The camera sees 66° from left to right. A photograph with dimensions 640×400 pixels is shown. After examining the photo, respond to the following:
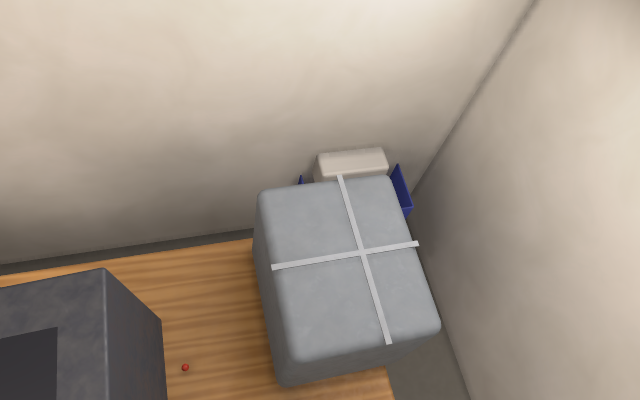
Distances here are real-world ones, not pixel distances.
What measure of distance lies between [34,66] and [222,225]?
4.704ft

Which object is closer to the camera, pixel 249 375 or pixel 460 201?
pixel 249 375

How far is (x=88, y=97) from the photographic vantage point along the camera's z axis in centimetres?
171.1

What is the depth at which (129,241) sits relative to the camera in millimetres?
2720

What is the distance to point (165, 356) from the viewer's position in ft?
6.02

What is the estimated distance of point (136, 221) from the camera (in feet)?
8.35

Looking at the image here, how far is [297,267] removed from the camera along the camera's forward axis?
5.105 ft

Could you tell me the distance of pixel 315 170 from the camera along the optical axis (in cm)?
244.5

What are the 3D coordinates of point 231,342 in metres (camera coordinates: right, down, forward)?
(-0.341, 0.550, 1.898)

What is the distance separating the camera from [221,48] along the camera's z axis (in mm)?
1658

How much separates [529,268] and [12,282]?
2.05 metres

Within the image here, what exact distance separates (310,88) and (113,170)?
92.1 centimetres

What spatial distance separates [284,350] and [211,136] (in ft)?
3.21

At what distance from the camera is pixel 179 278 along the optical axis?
6.521ft

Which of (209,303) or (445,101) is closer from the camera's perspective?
(209,303)

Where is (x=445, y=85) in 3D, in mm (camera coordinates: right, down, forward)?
(546, -499, 2142)

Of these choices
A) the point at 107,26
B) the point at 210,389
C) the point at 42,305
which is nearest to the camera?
the point at 42,305

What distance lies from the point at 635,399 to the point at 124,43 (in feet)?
6.57

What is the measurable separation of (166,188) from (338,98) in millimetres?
933

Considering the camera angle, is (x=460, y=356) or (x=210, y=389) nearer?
(x=210, y=389)

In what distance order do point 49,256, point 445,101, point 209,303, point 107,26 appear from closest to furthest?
point 107,26 → point 209,303 → point 445,101 → point 49,256

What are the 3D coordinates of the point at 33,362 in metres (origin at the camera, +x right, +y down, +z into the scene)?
(-0.708, 0.401, 1.215)

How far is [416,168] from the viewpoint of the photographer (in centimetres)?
276.5
